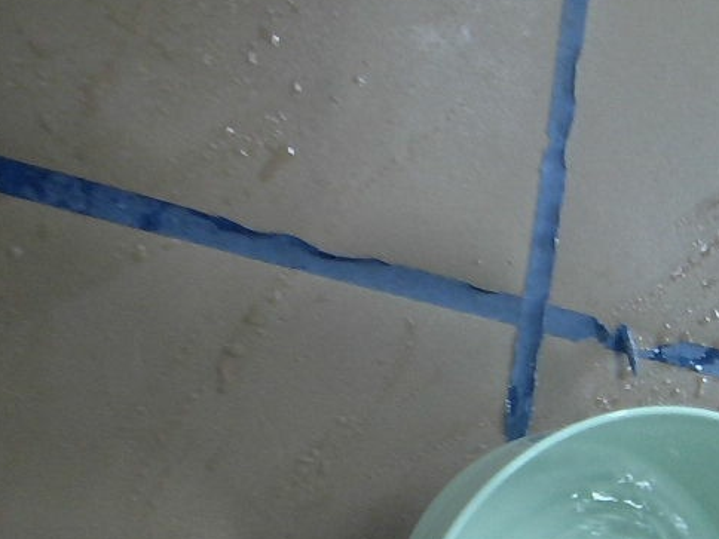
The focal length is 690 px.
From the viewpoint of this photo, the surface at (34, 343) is 19 centimetres away.
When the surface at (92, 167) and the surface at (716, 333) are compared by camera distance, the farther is the surface at (716, 333).
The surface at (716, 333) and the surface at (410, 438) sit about 12 centimetres from each other.
